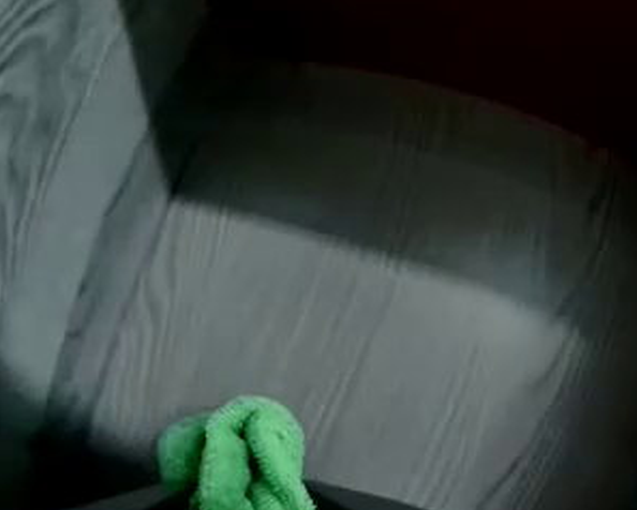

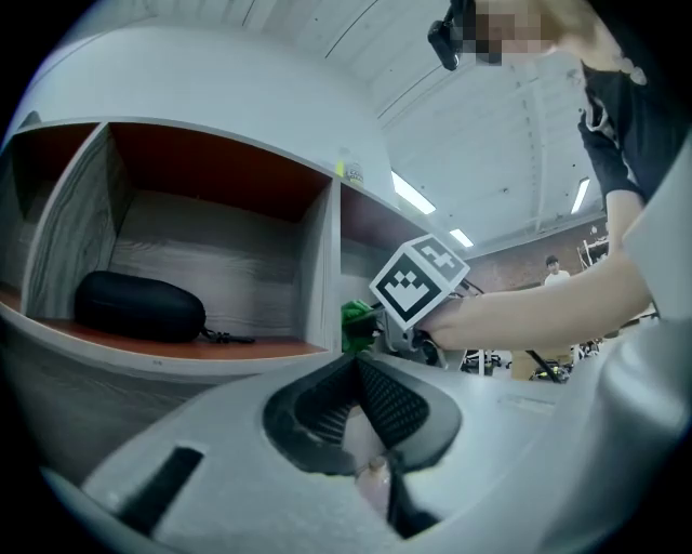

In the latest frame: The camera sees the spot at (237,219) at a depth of 23.1cm.
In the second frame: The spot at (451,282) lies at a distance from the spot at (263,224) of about 28.6cm.
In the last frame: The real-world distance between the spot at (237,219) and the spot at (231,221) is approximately 1.0cm.
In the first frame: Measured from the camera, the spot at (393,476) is 10.5cm away.
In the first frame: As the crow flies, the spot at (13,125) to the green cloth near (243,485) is 11.8cm.
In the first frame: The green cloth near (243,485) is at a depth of 6.5cm.
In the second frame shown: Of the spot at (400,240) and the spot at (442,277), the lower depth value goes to the spot at (442,277).
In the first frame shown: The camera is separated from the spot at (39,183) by 8.0cm.
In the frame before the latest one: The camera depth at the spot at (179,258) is 13.9cm.
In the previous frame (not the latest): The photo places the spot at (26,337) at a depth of 8.3cm.
